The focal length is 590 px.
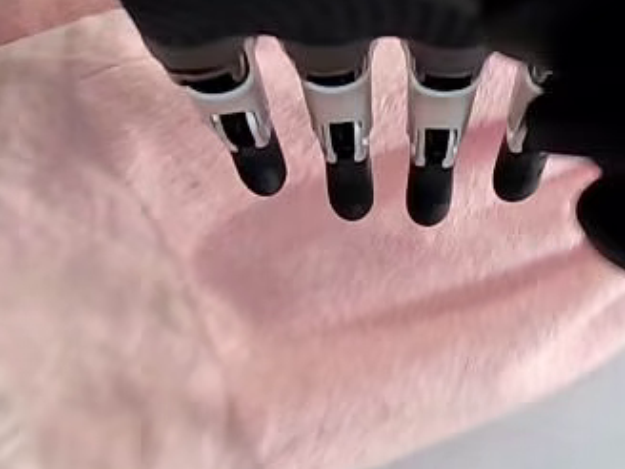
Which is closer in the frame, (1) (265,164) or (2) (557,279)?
(1) (265,164)

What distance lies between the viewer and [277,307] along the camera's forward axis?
266 millimetres

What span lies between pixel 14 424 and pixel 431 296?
0.179 m

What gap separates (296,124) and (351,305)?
0.081 m

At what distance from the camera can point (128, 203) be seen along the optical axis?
24.8cm

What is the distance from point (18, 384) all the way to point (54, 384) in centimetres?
1.3

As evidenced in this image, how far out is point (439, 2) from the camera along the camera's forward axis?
0.233ft

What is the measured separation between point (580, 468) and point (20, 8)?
377 mm

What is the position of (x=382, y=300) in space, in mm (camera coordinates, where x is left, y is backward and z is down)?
(-31, -263, 29)

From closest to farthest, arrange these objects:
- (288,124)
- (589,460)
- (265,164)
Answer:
(265,164) < (288,124) < (589,460)

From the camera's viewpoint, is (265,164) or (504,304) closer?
(265,164)

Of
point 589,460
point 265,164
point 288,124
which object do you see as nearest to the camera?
point 265,164

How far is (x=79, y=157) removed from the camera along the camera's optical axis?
0.242 meters

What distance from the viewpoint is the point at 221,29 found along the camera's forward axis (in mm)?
89

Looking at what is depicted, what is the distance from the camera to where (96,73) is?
0.236 m

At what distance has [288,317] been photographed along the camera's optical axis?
26.7cm

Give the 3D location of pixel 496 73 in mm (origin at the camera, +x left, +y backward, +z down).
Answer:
(-75, -242, -66)

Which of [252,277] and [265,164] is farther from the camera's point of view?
[252,277]

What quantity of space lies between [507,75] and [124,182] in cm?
15.7

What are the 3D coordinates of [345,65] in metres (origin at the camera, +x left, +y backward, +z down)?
(-0.007, -0.115, -0.031)

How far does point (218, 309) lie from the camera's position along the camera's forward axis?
26.7cm

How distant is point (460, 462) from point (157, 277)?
0.696 feet

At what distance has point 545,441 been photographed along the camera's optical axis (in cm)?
34.6
